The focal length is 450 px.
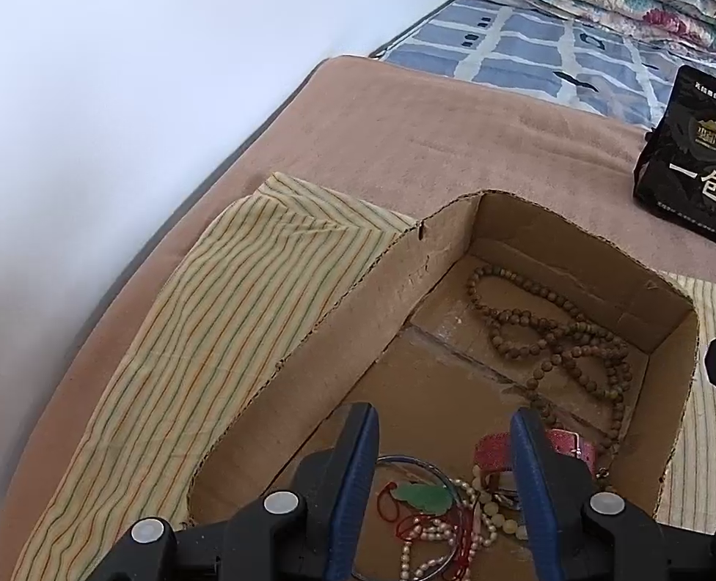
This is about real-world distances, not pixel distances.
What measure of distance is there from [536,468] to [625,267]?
0.212 meters

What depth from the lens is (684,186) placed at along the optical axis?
1.088ft

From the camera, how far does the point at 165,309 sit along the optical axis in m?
0.301

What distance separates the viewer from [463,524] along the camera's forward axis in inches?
7.80

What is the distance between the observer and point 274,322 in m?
0.291

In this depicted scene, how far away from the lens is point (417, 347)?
0.890 feet

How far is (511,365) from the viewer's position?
25.9cm

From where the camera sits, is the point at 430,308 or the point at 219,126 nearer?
the point at 430,308

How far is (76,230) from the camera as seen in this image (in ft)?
0.935

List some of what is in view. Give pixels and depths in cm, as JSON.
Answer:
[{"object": "open brown cardboard box", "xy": [322, 346], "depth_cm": 21.9}]

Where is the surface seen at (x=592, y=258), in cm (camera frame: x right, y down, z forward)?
(14.6, -2.1, 25.7)

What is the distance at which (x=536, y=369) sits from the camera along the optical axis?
256mm

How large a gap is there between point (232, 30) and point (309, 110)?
0.440ft

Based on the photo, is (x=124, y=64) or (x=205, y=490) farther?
(x=124, y=64)

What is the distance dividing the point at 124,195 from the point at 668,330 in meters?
0.406

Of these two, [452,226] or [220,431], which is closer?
[220,431]

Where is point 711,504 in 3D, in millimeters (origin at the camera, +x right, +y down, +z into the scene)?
(209, 133, 189)

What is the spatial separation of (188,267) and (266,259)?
6.0 cm
